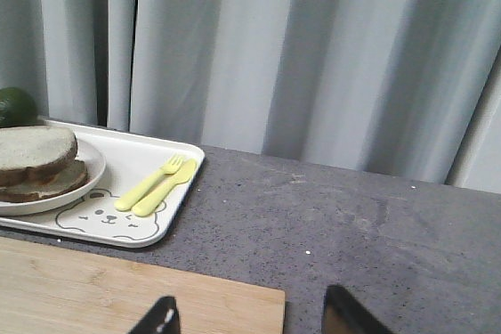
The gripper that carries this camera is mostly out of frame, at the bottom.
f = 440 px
The lateral correction needed for the tray at column 90, row 218 is to the left.
Along the gripper's pointing direction, the tray at column 90, row 218 lies ahead of the fingertips by 14.2 in.
